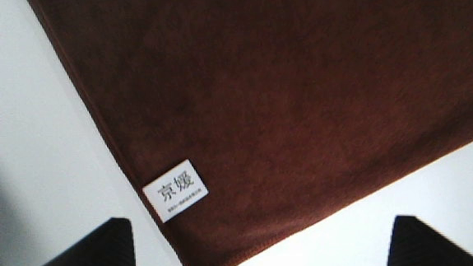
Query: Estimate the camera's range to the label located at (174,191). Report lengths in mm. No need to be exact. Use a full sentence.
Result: The z-distance from the camera to the label located at (174,191) is 270 mm.
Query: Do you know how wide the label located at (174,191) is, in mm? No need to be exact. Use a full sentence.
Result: The label located at (174,191) is approximately 36 mm in width.
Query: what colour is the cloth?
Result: It's dark reddish-brown.
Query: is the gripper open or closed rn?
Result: It's open, with the two dark fingers well apart at the bottom corners.
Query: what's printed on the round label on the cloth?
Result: The label isn't round, it's rectangular, and it has two large Chinese characters with a line of tiny print below.
